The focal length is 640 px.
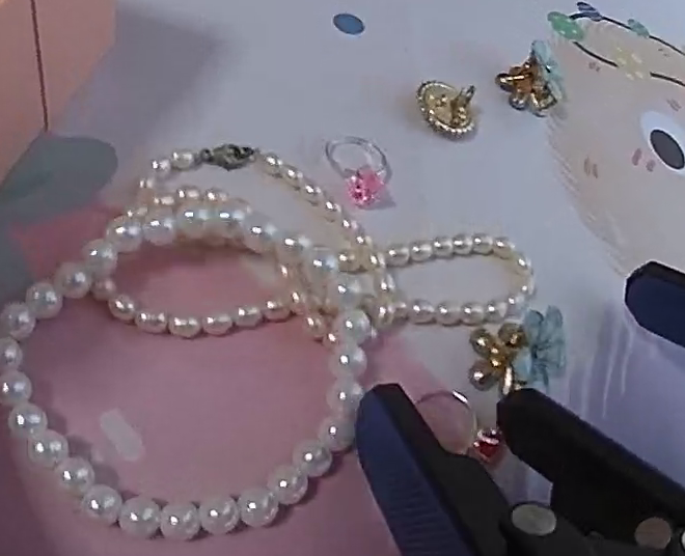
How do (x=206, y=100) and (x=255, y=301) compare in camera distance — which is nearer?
(x=255, y=301)

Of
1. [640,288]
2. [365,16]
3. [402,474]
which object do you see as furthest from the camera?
[365,16]

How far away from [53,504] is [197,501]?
0.029 m

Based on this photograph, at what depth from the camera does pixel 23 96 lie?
0.129 metres

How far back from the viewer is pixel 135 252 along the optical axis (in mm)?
141

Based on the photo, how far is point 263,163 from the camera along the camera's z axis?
163 mm

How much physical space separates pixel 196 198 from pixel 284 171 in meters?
0.025

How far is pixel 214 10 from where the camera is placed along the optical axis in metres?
0.188

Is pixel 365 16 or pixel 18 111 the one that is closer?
pixel 18 111

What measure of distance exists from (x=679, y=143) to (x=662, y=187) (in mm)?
32

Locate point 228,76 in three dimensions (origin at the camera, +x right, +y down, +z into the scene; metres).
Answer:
(-0.031, -0.058, 0.175)

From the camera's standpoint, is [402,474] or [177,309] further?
[177,309]

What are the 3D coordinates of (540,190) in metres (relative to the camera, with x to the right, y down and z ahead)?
(0.061, -0.025, 0.188)

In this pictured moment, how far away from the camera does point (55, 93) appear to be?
14.6cm

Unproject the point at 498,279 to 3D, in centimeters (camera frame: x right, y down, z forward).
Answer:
(4.2, 0.1, 16.7)

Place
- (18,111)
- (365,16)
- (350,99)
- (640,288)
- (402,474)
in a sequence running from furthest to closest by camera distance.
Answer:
1. (365,16)
2. (350,99)
3. (640,288)
4. (18,111)
5. (402,474)

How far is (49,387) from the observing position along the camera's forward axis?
0.121 metres

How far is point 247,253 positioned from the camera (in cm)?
15.0

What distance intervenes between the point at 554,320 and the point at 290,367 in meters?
0.074

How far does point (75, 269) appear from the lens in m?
0.132

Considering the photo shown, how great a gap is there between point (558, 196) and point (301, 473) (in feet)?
0.378

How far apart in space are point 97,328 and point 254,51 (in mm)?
100

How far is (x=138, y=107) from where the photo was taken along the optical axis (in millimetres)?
161
